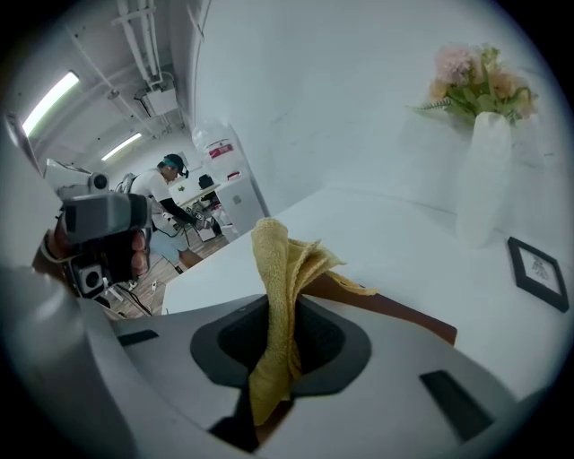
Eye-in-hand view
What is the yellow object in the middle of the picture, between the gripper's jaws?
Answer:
It is a yellow cloth.
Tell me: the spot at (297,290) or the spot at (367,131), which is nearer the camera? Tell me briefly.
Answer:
The spot at (297,290).
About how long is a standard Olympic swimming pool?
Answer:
A standard Olympic swimming pool is 50 meters long.
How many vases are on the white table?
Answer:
There is one vase on the table.
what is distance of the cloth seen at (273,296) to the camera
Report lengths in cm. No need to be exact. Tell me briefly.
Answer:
The depth is 9 cm.
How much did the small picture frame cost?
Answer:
Can't tell from the photo.
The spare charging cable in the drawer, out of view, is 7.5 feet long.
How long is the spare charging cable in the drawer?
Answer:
The spare charging cable is 7.5 feet long.
